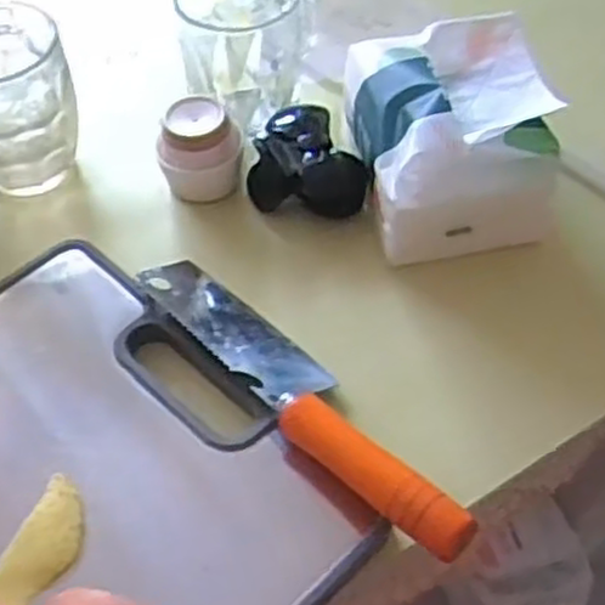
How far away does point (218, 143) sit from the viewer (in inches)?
20.10

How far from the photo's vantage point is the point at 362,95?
19.81 inches

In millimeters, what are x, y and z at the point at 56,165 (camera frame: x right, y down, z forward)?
(-151, -84, 540)

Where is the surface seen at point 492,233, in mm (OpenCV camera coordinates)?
(105, -38, 492)

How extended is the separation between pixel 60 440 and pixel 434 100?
1.135 feet

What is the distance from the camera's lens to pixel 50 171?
1.769 feet

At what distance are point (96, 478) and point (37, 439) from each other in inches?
2.09

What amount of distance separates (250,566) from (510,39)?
41.1cm

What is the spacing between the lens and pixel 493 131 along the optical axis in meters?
0.449

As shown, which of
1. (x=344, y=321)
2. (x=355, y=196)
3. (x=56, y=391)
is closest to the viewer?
(x=344, y=321)

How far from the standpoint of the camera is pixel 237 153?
52.8 cm

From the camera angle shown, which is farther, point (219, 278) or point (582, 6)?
point (582, 6)

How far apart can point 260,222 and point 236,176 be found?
0.034 meters

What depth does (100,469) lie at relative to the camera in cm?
63.2

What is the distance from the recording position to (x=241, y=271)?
1.649ft

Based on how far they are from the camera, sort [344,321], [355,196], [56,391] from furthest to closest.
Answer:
[56,391] → [355,196] → [344,321]

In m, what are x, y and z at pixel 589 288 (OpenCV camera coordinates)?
(0.155, -0.008, 0.480)

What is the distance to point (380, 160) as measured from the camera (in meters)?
0.474

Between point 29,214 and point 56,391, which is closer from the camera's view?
point 29,214

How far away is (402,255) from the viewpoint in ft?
1.593

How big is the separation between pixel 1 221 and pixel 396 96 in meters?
0.246

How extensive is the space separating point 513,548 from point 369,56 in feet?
1.394

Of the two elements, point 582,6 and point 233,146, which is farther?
point 582,6
